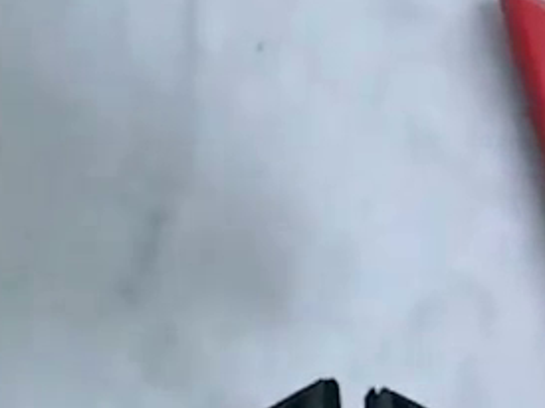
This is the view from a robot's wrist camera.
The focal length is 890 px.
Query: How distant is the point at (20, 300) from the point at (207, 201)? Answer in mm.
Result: 34 millimetres
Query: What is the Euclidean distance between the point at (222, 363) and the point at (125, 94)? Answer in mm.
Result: approx 45 millimetres
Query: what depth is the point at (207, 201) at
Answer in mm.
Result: Estimated at 145 millimetres.
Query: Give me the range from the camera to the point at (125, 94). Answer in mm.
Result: About 143 millimetres from the camera.
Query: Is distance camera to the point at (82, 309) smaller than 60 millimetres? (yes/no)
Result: No
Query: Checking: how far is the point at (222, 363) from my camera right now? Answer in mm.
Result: It's roughly 148 millimetres from the lens.
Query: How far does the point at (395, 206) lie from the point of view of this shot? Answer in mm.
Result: Roughly 143 millimetres.
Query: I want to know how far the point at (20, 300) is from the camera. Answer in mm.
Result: Estimated at 149 millimetres.
